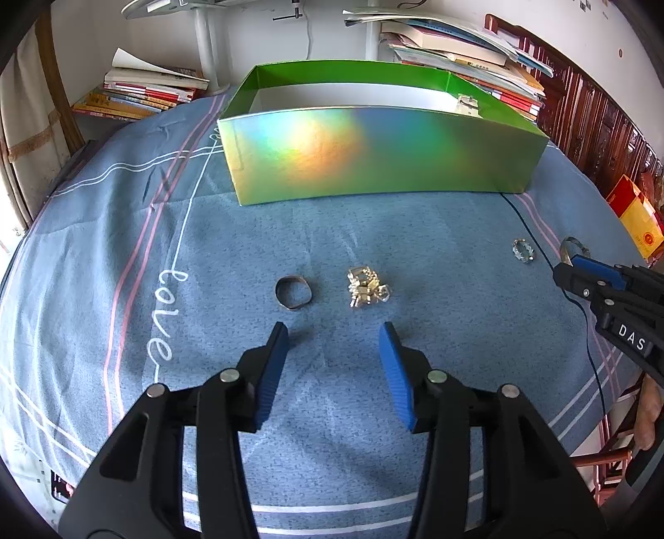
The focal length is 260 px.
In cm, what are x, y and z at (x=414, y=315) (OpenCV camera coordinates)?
(4.7, 3.0, 13.7)

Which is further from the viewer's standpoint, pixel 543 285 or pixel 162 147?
pixel 162 147

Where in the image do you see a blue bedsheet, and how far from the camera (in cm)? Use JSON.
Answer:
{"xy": [125, 249], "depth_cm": 16.2}

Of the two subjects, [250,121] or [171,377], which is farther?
[250,121]

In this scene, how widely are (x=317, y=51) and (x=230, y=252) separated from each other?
1.828 feet

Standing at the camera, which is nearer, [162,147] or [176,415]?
[176,415]

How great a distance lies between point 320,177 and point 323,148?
0.079ft

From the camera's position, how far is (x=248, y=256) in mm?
160

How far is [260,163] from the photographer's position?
157 millimetres

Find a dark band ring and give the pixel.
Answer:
[294, 292]

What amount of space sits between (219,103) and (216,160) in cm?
20.8

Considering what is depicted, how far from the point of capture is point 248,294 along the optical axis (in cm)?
14.4

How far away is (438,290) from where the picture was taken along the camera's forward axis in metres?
0.146

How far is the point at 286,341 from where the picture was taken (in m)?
0.118

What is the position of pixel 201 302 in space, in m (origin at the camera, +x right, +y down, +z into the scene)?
(-0.079, 0.024, 0.140)

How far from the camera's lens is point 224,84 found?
442 millimetres

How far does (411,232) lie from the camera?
0.174 metres

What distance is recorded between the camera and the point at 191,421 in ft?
0.201

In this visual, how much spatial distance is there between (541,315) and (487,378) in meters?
0.070

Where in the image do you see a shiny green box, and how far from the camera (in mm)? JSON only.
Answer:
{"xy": [374, 154], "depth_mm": 163}
